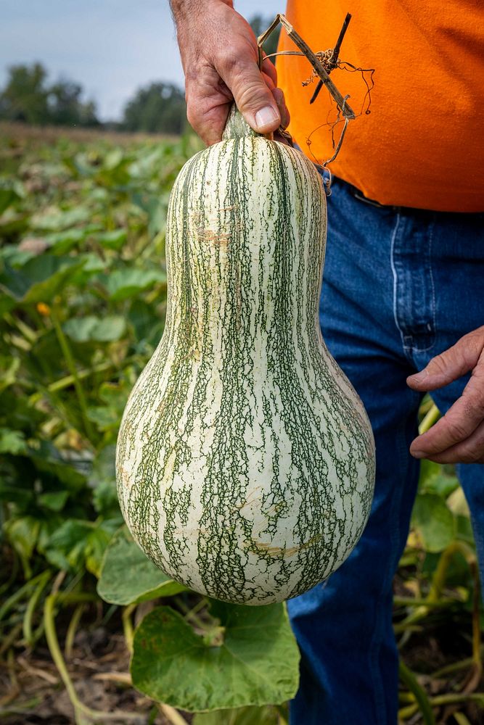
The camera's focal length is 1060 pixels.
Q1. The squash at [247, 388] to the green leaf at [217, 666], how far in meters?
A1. Approx. 0.337 m.

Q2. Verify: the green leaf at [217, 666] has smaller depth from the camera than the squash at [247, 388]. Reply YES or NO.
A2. NO.

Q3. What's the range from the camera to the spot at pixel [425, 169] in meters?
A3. Approx. 0.988 m.

